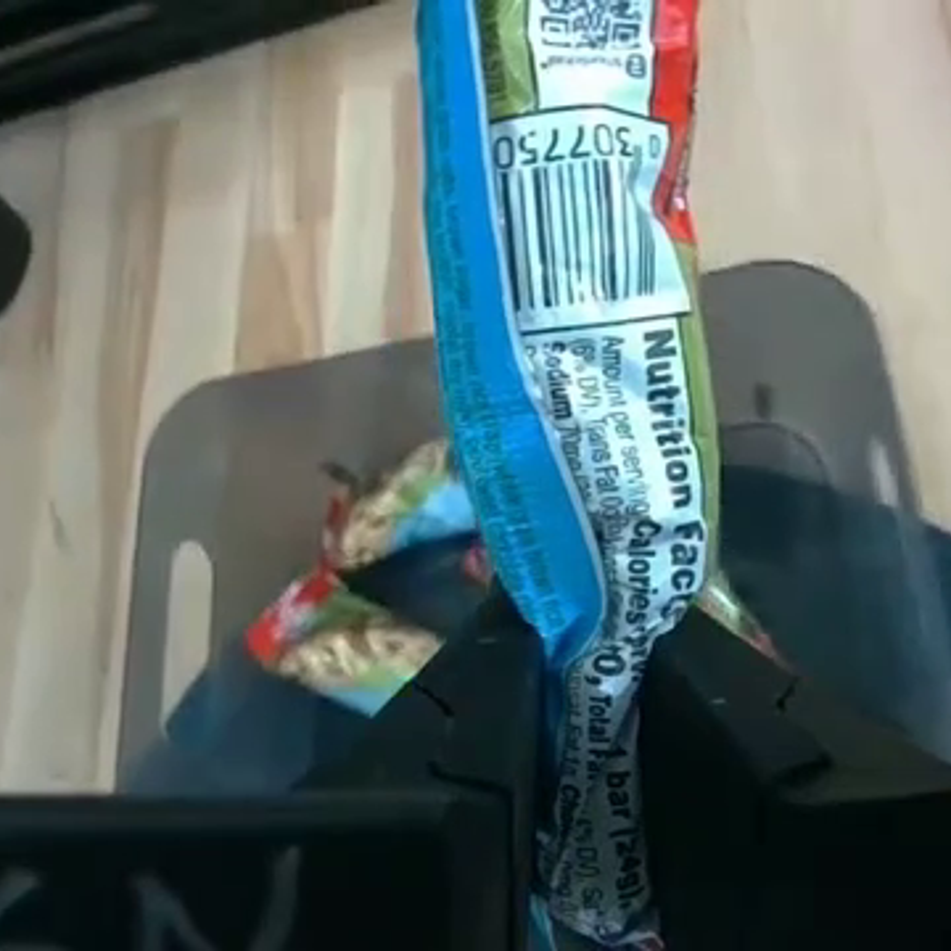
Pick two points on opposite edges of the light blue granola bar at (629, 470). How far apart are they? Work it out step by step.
Actual span ≈ 2.5 cm
Endpoints: (464, 479), (720, 466)
Span in pixels = √((720 - 464)² + (479 - 466)²) = 256 px
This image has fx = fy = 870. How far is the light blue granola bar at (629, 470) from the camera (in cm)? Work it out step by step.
Depth = focal length × actual span / span in pixels = 870 × 2.5 / 256 = 8.5 cm
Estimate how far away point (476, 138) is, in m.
0.09
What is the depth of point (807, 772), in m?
0.06
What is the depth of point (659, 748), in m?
0.08
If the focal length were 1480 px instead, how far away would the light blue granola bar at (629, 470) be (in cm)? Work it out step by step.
Depth = focal length × actual span / span in pixels = 1480 × 2.5 / 256 = 14.5 cm
